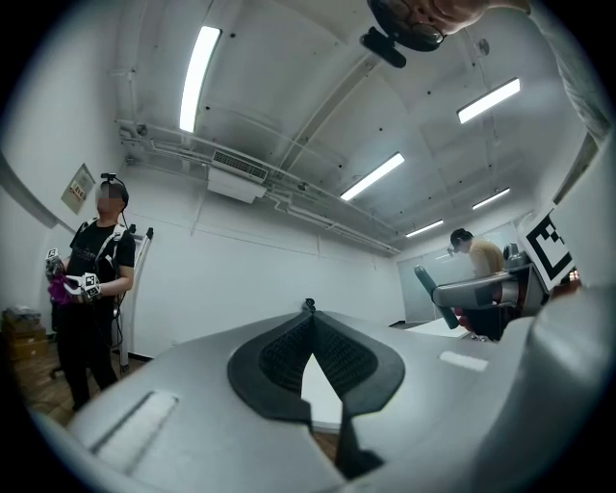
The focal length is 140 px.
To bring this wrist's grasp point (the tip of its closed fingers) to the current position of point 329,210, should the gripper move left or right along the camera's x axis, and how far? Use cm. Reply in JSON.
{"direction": "right", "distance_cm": 41.9}

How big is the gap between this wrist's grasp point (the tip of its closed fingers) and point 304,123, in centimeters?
231.1

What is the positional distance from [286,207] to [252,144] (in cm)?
113.9

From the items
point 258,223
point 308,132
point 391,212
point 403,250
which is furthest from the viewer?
point 403,250

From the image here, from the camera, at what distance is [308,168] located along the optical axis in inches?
91.90

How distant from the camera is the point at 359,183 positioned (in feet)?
7.113

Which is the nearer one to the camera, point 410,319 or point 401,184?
point 401,184

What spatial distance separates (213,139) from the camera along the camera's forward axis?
162.3 cm

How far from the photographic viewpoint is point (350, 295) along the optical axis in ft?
10.242

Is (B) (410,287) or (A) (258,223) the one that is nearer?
(A) (258,223)

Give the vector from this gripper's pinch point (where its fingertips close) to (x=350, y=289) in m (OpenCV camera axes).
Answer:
(0.906, 0.953, 3.068)

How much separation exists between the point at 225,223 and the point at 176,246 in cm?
80.2

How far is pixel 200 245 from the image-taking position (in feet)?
5.811

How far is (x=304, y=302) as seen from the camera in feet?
7.958

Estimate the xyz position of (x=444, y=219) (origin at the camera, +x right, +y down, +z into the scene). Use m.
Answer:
(4.010, -0.791, 3.436)

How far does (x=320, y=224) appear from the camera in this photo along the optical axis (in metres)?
2.971

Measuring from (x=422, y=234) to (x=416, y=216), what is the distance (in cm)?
83.3

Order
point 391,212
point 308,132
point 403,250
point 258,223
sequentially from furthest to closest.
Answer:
1. point 403,250
2. point 391,212
3. point 258,223
4. point 308,132

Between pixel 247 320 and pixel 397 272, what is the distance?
4.796m

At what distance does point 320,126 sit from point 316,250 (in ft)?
7.232

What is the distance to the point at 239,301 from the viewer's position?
5.983ft

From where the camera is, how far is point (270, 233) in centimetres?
255.2

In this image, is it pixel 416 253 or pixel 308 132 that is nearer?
pixel 308 132

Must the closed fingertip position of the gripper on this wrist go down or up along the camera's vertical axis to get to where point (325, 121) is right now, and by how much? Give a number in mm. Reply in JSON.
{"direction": "up", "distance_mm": 1747}

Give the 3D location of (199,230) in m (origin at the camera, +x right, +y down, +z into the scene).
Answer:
(-1.622, -0.215, 1.823)

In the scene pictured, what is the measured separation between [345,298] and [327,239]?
4.554ft

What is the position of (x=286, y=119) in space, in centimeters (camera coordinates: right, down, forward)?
(-32.5, -167.8, 157.5)
